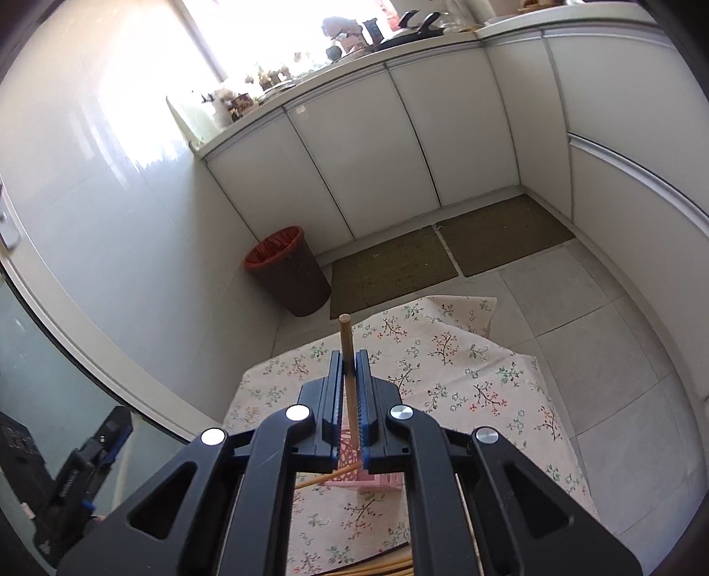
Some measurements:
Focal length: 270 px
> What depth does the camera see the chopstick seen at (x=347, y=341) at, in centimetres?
12.1 cm
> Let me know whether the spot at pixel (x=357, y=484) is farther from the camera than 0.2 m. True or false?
True
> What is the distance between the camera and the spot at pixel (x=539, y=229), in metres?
0.861 m
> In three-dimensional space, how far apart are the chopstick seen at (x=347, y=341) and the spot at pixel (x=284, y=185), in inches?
41.3 in
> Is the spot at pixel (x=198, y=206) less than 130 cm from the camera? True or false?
True
